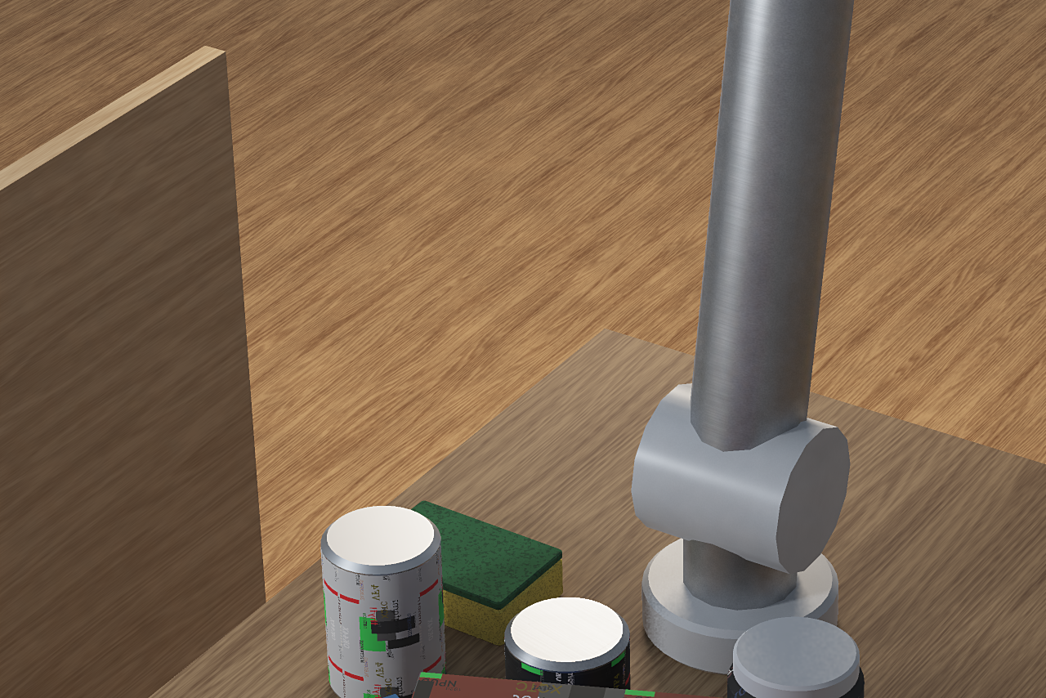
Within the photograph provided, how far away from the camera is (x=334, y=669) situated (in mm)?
2200

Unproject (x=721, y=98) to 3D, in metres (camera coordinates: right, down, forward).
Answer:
(0.119, -0.150, 2.121)

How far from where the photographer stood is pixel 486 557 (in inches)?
89.86

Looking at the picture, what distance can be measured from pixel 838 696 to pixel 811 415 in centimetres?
48.0

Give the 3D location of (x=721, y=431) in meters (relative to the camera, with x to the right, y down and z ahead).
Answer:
(0.122, 0.051, 2.171)

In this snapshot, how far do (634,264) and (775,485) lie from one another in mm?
2165

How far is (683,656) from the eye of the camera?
2.227 metres

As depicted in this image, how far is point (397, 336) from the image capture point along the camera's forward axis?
417.6 centimetres

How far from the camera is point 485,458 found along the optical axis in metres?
2.451

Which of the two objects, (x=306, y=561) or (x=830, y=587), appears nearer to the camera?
(x=830, y=587)

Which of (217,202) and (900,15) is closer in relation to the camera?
(217,202)

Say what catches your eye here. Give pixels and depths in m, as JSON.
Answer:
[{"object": "can", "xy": [382, 601], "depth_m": 2.152}]

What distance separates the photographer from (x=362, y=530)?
7.143 ft

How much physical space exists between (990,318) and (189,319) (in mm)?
1633

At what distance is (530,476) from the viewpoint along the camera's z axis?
7.968ft

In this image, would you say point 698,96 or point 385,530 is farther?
point 698,96

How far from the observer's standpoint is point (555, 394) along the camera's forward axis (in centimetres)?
252.2
